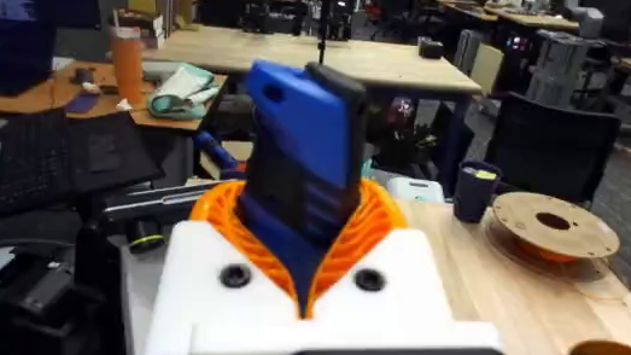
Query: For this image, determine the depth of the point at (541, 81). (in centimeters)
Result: 364.7 centimeters
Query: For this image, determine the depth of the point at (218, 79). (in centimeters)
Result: 182.2 centimeters
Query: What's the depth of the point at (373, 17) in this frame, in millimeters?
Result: 6217 millimeters
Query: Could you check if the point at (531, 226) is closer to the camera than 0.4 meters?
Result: no
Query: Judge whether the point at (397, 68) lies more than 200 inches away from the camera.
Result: no
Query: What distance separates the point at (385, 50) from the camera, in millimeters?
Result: 2871 millimeters
